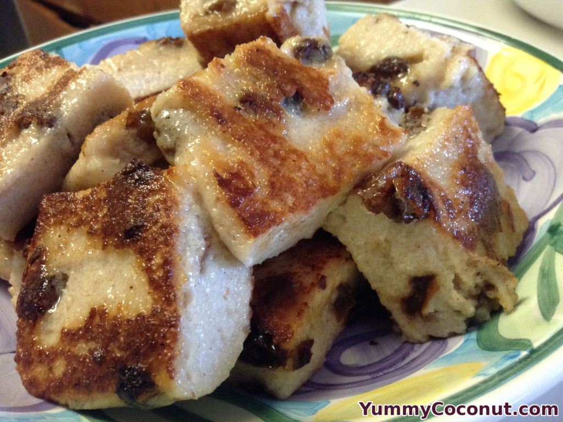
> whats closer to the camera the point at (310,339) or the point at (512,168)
The point at (310,339).
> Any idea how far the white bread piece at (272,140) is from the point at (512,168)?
8.7 cm.
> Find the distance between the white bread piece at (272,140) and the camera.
17.1 cm.
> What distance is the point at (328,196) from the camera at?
16.7 cm.
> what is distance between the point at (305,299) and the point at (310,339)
1.0 cm.
